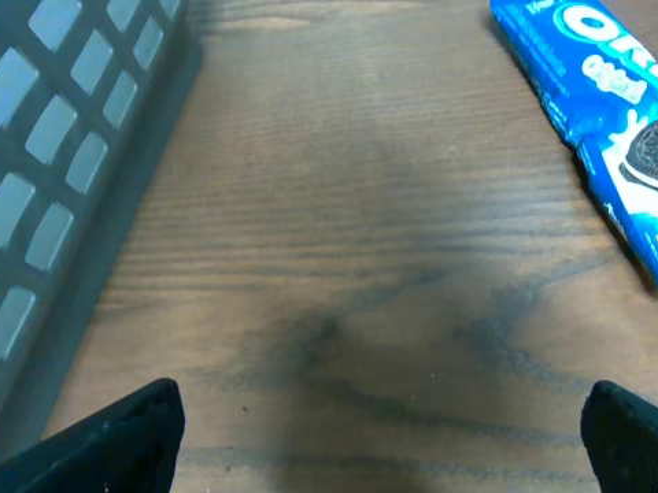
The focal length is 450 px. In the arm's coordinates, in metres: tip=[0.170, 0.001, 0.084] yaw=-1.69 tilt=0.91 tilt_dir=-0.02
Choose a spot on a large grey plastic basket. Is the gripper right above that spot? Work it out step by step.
Large grey plastic basket: pixel (66, 73)
Spot straight below the gripper: (404, 430)
Error right in the image ≈ -0.121 m
Error up in the image ≈ 0.122 m
Image right, in the arm's axes = (cos(yaw), sin(yaw)) = (cos(-1.69), sin(-1.69)) = (-0.119, -0.993)
Image up, in the arm's axes = (-sin(yaw), cos(yaw)) = (0.993, -0.119)
Move = error right * image right + error up * image up = -0.121 * (-0.119, -0.993) + 0.122 * (0.993, -0.119) = (0.136, 0.106) m
New position = tip + move = (0.170, 0.001) + (0.136, 0.106) = (0.306, 0.107) m
Length of the move = sqrt(0.136^2 + 0.106^2) = 0.172 m
Lined up (within 0.02 m)? 0.172 >= 0.02, so no
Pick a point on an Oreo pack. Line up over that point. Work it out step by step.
Oreo pack: pixel (620, 111)
Spot straight below the gripper: (404, 430)
Error right in the image ≈ 0.101 m
Error up in the image ≈ 0.130 m
Image right, in the arm's axes = (cos(yaw), sin(yaw)) = (cos(-1.69), sin(-1.69)) = (-0.119, -0.993)
Image up, in the arm's axes = (-sin(yaw), cos(yaw)) = (0.993, -0.119)
Move = error right * image right + error up * image up = 0.101 * (-0.119, -0.993) + 0.130 * (0.993, -0.119) = (0.117, -0.116) m
New position = tip + move = (0.170, 0.001) + (0.117, -0.116) = (0.287, -0.115) m
Length of the move = sqrt(0.117^2 + (-0.116)^2) = 0.165 m
Already lined up (within 0.02 m)? 0.165 >= 0.02, so no
